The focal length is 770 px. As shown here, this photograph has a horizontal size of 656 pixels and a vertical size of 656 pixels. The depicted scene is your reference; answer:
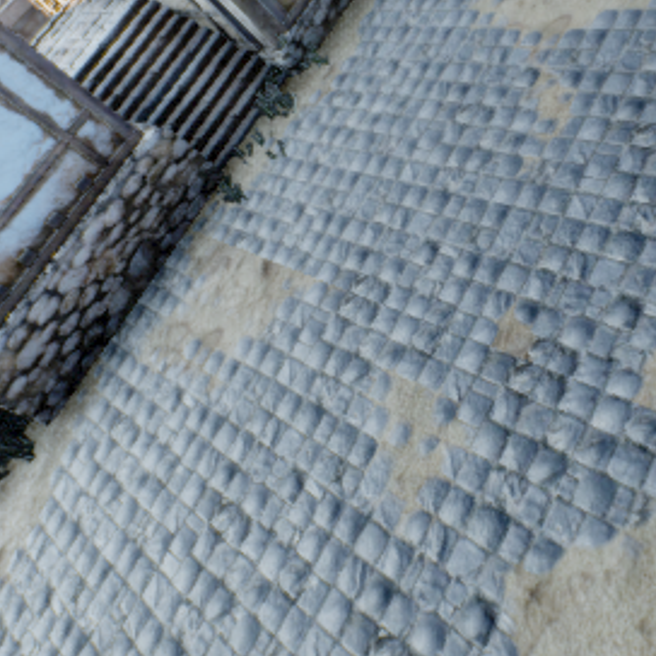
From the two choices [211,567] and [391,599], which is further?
[211,567]

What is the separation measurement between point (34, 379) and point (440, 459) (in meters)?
5.03

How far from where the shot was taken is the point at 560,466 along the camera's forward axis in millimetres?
5098

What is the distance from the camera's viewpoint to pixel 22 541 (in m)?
8.50

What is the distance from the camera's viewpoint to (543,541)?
497 centimetres

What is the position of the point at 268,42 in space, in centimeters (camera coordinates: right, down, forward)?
(-72, -360, 940)

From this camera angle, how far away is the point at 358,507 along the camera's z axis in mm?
6028

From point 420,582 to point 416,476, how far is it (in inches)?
28.3

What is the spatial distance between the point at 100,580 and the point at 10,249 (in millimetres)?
3458

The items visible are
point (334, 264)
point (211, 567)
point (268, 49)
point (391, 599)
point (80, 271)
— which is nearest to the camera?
point (391, 599)

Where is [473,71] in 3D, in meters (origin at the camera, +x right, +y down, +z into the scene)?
(1.49, -2.64, 7.46)

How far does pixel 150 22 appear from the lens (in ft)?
33.2

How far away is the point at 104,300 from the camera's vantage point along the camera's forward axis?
910cm

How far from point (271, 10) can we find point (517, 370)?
19.4 feet

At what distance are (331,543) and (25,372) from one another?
438 centimetres

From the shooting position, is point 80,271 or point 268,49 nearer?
point 80,271

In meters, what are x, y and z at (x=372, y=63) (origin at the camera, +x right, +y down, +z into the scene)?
(0.53, -3.10, 8.67)

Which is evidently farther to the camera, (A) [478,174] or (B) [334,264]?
(B) [334,264]

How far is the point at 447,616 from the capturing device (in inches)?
205

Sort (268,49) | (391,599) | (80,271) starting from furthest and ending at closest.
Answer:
1. (268,49)
2. (80,271)
3. (391,599)

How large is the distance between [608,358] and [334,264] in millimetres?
3054

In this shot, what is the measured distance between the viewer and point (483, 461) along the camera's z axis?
5.49 m

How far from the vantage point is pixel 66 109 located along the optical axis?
8444mm
